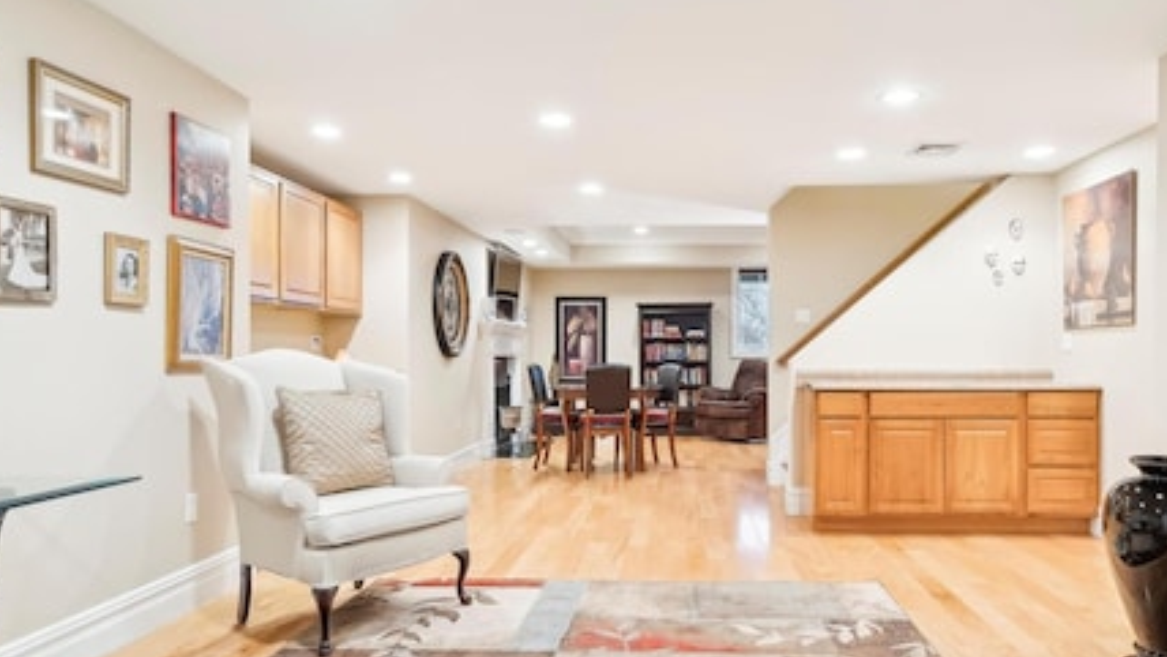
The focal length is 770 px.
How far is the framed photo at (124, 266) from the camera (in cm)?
281.1
